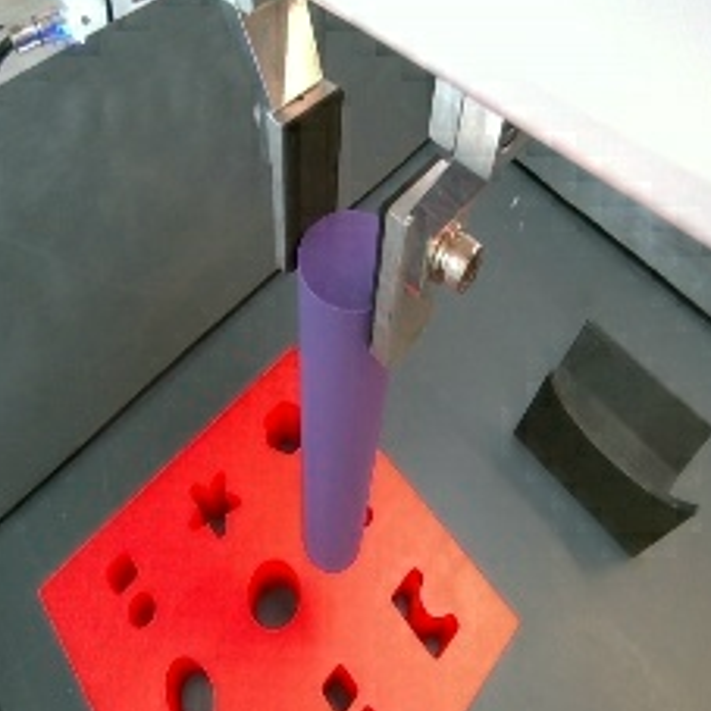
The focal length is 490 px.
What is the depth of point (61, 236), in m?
0.387
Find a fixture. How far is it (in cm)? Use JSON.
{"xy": [618, 427], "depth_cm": 44.0}
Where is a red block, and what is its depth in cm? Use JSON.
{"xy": [145, 562], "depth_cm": 33.4}
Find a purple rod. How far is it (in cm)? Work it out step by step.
Pixel: (342, 389)
Opposite edges: (303, 392), (385, 390)
Apparent size = √((385 − 303)² + (392 − 390)²) = 82 px
Physical size ≈ 3.0 cm
Distance from the camera = focal length × physical size ÷ apparent size = 490 × 3.0 ÷ 82 = 17.9 cm
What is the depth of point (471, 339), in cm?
47.9
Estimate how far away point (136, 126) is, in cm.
40.8
